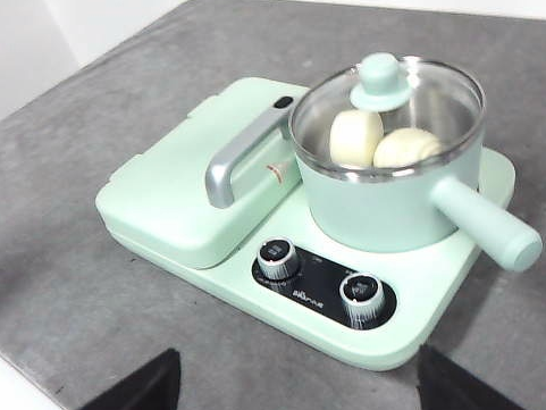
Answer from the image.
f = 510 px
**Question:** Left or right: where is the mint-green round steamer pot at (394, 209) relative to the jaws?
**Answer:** Right

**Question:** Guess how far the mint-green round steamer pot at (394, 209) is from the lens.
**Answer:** 39.3 centimetres

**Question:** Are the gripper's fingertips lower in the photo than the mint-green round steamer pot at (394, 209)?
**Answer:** Yes

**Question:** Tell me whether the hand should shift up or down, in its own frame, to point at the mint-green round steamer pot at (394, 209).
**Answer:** Down

